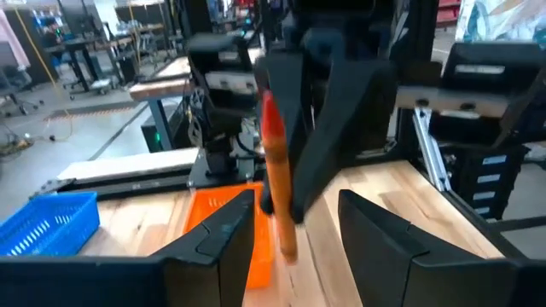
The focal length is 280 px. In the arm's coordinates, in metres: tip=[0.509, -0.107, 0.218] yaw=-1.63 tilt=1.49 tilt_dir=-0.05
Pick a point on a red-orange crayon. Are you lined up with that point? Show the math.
Red-orange crayon: pixel (274, 136)
Where the gripper would land if lowered straight down: (300, 203)
Error right in the image ≈ -0.007 m
Error up in the image ≈ -0.003 m
Image right, in the arm's axes = (cos(yaw), sin(yaw)) = (cos(-1.63), sin(-1.63)) = (-0.059, -0.998)
Image up, in the arm's axes = (-sin(yaw), cos(yaw)) = (0.998, -0.059)
Move = error right · image right + error up · image up = -0.007 · (-0.059, -0.998) + (-0.003) · (0.998, -0.059) = (-0.003, 0.007) m
New position = tip + move = (0.509, -0.107) + (-0.003, 0.007) = (0.506, -0.100) m
Distance to move = √((-0.003)² + 0.007²) = 0.008 m
Lined up (within 0.02 m)? 0.008 < 0.02, so yes
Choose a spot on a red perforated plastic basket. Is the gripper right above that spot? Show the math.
Red perforated plastic basket: pixel (211, 199)
Where the gripper would land if lowered straight down: (300, 203)
Error right in the image ≈ -0.131 m
Error up in the image ≈ 0.265 m
Image right, in the arm's axes = (cos(yaw), sin(yaw)) = (cos(-1.63), sin(-1.63)) = (-0.059, -0.998)
Image up, in the arm's axes = (-sin(yaw), cos(yaw)) = (0.998, -0.059)
Move = error right · image right + error up · image up = -0.131 · (-0.059, -0.998) + 0.265 · (0.998, -0.059) = (0.272, 0.115) m
New position = tip + move = (0.509, -0.107) + (0.272, 0.115) = (0.781, 0.008) m
Distance to move = √(0.272² + 0.115²) = 0.295 m
Lined up (within 0.02 m)? 0.295 ≥ 0.02, so no
